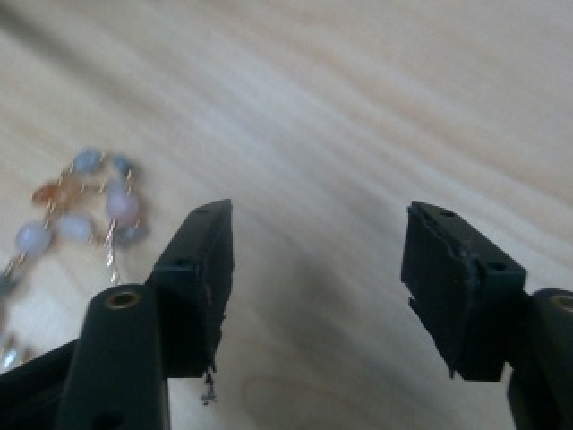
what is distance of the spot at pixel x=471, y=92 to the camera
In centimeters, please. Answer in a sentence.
I'd estimate 15.9 centimetres.
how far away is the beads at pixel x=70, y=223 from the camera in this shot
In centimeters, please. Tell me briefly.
12.7 centimetres, roughly.
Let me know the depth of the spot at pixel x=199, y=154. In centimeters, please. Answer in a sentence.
The camera is 13.9 centimetres from the spot at pixel x=199, y=154.
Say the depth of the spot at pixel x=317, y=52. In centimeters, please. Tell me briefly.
Approximately 15.8 centimetres.
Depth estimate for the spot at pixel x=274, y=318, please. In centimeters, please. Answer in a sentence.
That's 12.4 centimetres.
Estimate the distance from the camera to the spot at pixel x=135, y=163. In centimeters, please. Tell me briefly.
Somewhere near 13.6 centimetres.
